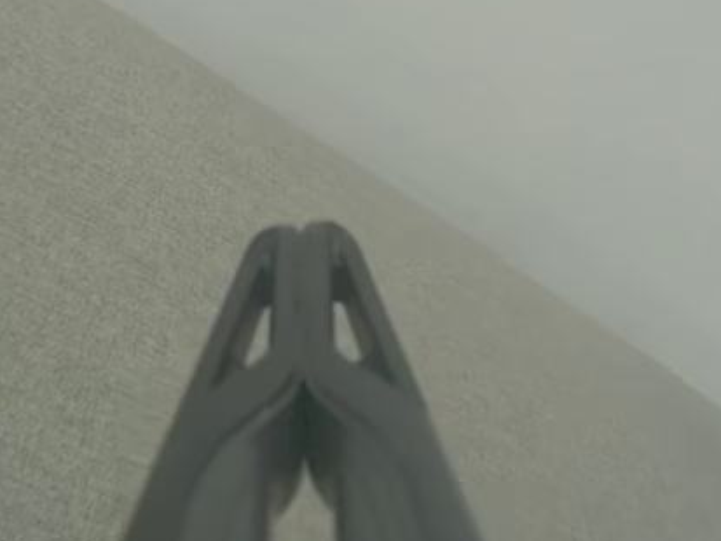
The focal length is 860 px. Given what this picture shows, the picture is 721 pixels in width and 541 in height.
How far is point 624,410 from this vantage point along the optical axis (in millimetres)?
442

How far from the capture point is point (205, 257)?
0.990 feet

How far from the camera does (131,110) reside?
13.23 inches

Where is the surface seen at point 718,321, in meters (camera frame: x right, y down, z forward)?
(0.317, 0.044, 0.769)

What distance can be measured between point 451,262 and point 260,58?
25.4 centimetres

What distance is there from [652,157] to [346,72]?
246 mm

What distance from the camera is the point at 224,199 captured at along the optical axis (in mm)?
336

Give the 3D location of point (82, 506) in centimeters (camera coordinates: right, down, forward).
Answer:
(-6.7, 5.7, 21.2)

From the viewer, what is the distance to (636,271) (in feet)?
2.395

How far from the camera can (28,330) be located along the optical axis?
23.3 centimetres

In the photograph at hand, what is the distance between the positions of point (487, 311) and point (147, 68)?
19.5 cm

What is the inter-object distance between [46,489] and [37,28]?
0.203 m

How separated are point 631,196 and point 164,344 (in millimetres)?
509

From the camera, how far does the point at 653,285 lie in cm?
74.1

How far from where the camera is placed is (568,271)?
2.388ft

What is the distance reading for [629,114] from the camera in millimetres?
635

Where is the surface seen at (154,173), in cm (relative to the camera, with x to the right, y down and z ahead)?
(-7.6, -3.7, 31.7)

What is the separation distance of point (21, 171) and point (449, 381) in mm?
181
